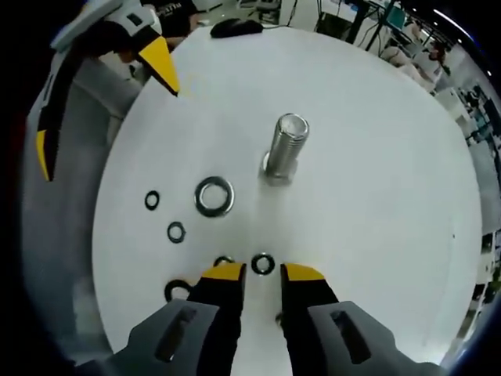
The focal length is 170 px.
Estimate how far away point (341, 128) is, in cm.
16.3
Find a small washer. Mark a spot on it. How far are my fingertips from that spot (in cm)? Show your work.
Where the fingertips would meet: at (261, 268), depth ~ 12.5 cm
Small washer: at (263, 272), depth ~ 12.4 cm
Forward = object depth - fingertip depth = 12.4 - 12.5 = -0.1 cm
Right of the fingertips ~ 0.2 cm
Down from the fingertips ~ 0.3 cm
Distance = sqrt(forward**2 + right**2 + down**2) = sqrt((-0.1)**2 + 0.2**2 + 0.3**2) = 0.4 cm
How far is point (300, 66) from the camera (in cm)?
19.2
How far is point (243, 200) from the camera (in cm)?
13.9
